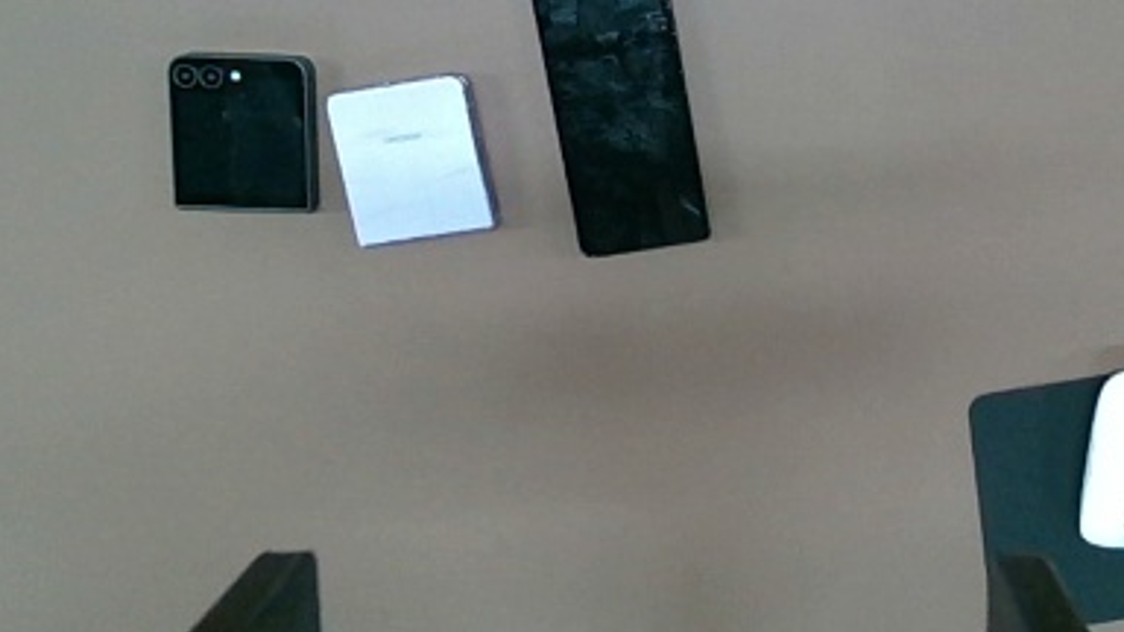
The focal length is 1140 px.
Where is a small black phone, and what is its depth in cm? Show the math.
Pixel: (604, 16)
Endpoints: (558, 116), (685, 94)
Apparent size = √((685 − 558)² + (116 − 94)²) = 129 px
Actual size ≈ 6.8 cm
Distance = focal length × actual size ÷ apparent size = 1140 × 6.8 ÷ 129 = 60.1 cm
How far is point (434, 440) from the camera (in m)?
0.650
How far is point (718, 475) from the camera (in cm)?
66.1
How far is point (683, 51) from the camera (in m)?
0.609
